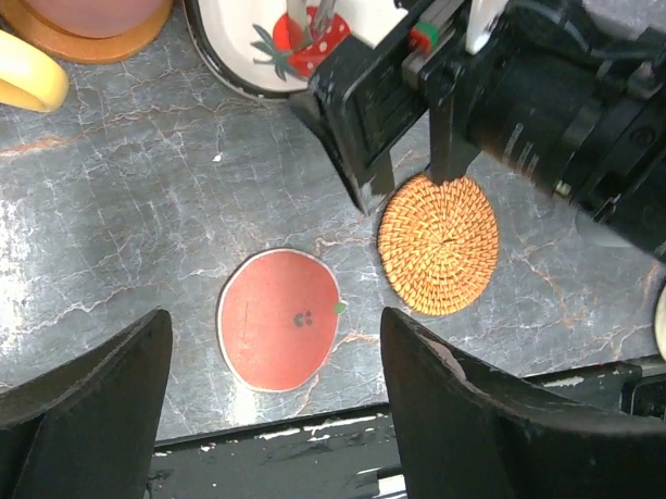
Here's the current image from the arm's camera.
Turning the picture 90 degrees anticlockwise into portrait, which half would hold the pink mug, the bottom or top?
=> bottom
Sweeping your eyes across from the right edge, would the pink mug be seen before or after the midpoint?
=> after
